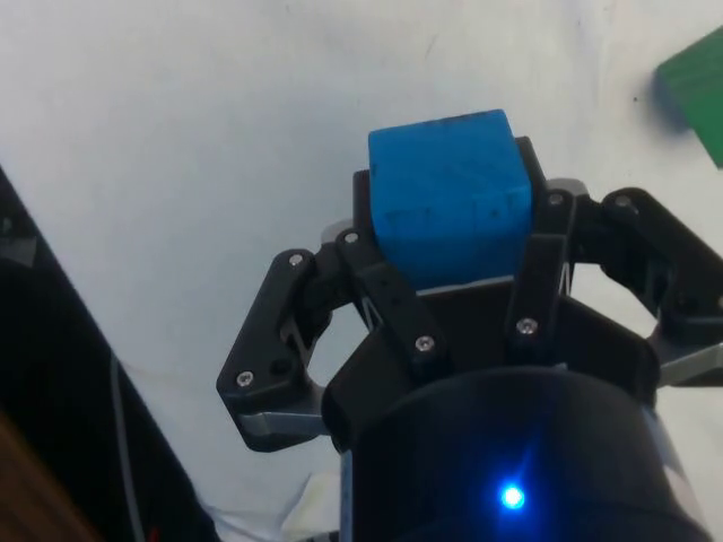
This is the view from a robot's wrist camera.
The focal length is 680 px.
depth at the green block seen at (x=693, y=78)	37cm
